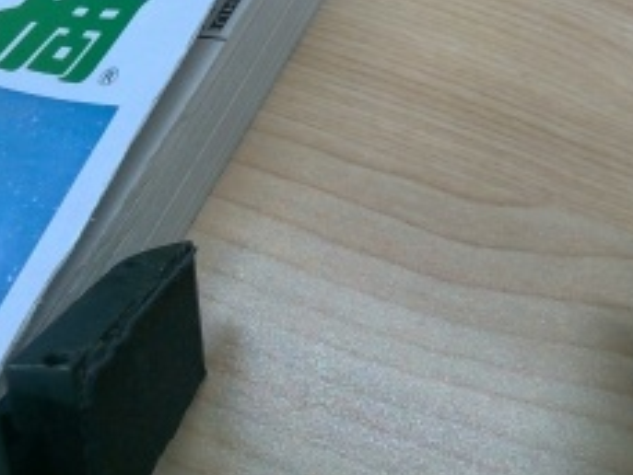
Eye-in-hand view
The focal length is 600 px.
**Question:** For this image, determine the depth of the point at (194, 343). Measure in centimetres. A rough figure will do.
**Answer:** The point at (194, 343) sits about 9cm away.

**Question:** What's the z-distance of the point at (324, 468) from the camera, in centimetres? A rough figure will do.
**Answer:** It's roughly 9cm from the lens.

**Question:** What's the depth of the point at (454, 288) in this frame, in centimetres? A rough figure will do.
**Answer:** Roughly 11cm.

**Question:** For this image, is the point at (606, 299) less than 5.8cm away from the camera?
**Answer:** no

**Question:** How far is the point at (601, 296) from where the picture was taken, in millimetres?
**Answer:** Its depth is about 104mm.

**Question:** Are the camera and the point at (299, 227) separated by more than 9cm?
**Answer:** yes

